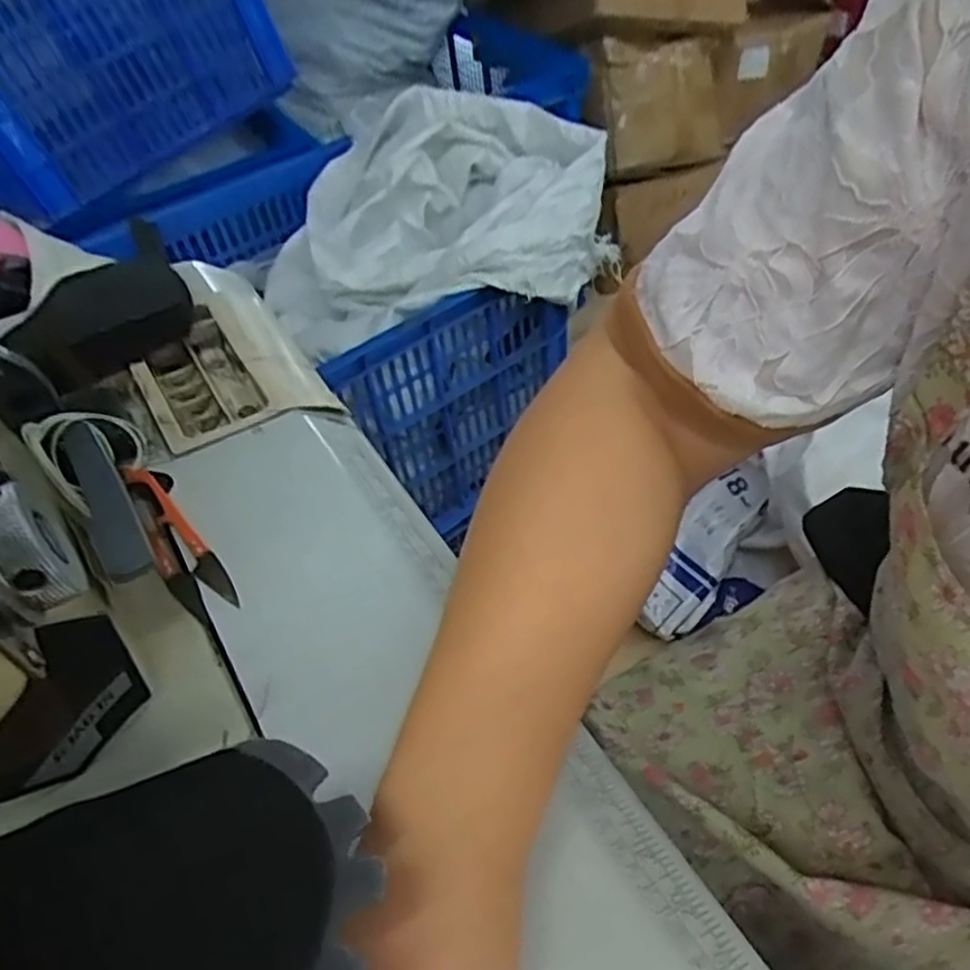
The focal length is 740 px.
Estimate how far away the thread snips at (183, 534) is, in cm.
38.7
